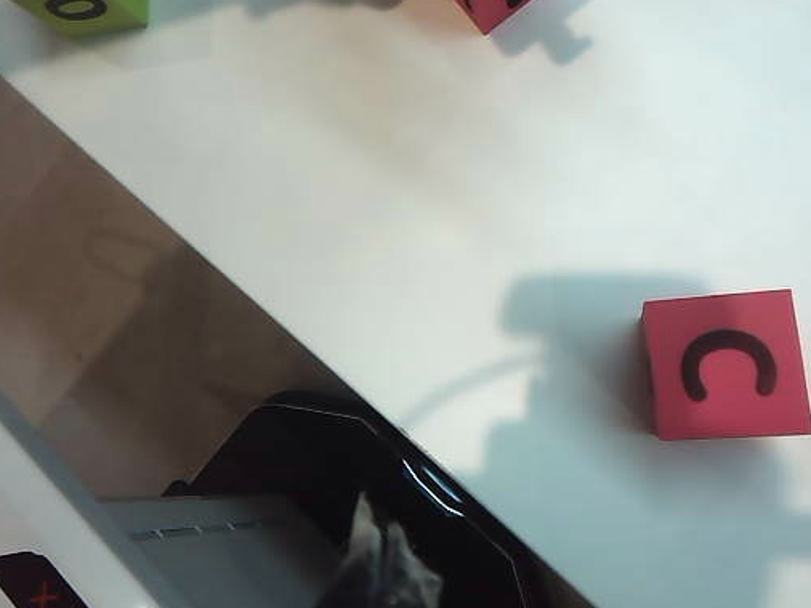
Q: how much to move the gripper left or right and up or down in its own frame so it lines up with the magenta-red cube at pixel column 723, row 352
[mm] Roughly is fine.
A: Right: 104mm, down: 80mm.
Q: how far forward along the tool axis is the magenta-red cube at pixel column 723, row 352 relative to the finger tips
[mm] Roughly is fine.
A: 147mm.
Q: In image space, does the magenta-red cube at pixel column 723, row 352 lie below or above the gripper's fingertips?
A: Above.
